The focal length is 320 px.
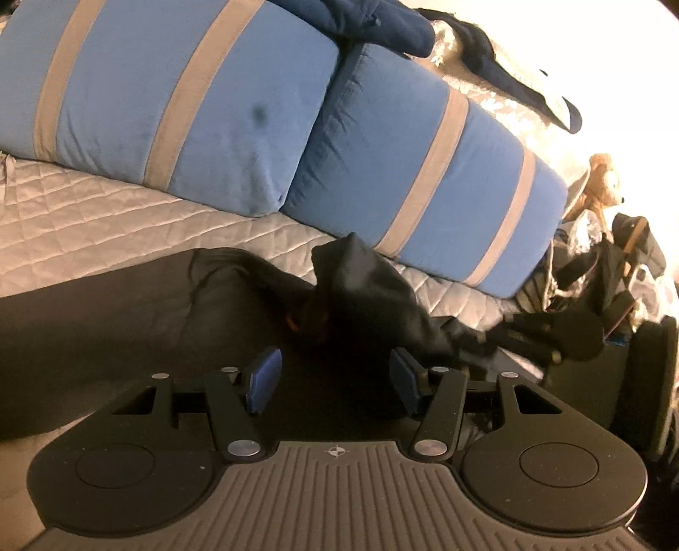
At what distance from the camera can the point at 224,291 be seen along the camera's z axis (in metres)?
0.32

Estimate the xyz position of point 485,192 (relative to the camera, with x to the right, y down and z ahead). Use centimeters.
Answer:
(27.0, -16.5, 50.7)

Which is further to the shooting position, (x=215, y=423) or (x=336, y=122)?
(x=336, y=122)

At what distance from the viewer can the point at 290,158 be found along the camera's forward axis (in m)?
0.42

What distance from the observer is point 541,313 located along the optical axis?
19.7cm

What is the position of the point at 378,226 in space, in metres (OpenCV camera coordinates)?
(0.068, -0.094, 0.503)

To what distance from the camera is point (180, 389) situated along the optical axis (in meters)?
0.09

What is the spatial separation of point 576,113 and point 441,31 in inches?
16.86

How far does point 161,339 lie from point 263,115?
0.31 m

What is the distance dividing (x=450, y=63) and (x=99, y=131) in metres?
0.61

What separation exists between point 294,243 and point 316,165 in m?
0.12

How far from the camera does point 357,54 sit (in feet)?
1.25

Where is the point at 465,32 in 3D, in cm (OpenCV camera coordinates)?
(25.6, -49.8, 42.9)

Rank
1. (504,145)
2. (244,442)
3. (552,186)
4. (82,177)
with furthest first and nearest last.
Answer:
(552,186)
(504,145)
(82,177)
(244,442)

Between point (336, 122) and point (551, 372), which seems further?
point (336, 122)

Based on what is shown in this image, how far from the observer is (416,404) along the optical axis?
0.10 metres

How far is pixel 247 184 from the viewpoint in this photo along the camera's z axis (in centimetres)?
41.1

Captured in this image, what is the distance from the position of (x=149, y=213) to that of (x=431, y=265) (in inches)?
19.06

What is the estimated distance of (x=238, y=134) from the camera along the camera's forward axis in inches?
14.47

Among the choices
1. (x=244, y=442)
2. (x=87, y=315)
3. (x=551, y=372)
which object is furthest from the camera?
(x=87, y=315)

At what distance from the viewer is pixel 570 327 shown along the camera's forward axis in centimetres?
18.1

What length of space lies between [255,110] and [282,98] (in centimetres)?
4.2

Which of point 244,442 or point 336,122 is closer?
point 244,442
